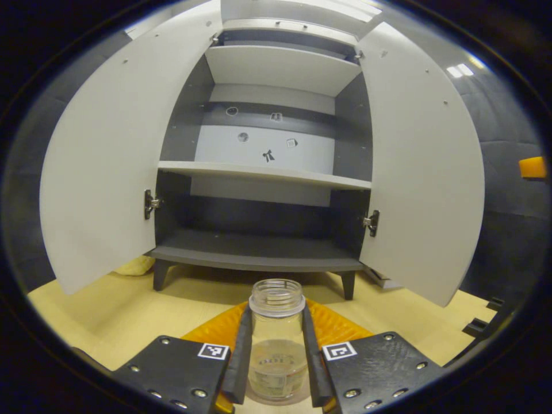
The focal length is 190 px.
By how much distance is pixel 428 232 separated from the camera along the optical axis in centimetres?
21.4

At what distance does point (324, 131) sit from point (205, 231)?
0.615 m

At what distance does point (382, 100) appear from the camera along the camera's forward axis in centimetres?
32.5

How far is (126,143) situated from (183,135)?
11.06 inches

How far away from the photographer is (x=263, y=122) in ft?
2.099

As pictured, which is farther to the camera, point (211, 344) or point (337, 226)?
point (337, 226)

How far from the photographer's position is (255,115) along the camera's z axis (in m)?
0.632

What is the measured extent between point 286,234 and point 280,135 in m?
0.417

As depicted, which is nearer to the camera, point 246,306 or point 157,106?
point 246,306

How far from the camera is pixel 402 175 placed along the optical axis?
0.288 metres

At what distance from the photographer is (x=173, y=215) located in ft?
1.442

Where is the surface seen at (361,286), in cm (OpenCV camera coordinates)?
(27.8, 29.0, 49.6)

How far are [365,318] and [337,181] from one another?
382 mm

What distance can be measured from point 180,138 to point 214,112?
26.4 cm

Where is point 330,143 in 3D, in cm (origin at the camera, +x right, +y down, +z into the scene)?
(22.0, -29.4, 68.4)

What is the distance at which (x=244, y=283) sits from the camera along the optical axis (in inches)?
18.58

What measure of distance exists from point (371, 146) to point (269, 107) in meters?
0.446

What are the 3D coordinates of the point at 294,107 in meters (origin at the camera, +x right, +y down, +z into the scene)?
(0.074, -0.459, 0.646)

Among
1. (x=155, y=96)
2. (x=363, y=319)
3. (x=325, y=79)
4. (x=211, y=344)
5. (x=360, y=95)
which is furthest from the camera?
(x=325, y=79)

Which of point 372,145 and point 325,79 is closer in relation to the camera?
point 372,145

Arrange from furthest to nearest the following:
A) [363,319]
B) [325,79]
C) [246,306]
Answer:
1. [325,79]
2. [363,319]
3. [246,306]

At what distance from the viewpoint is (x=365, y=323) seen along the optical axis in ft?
1.020

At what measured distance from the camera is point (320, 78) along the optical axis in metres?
0.522
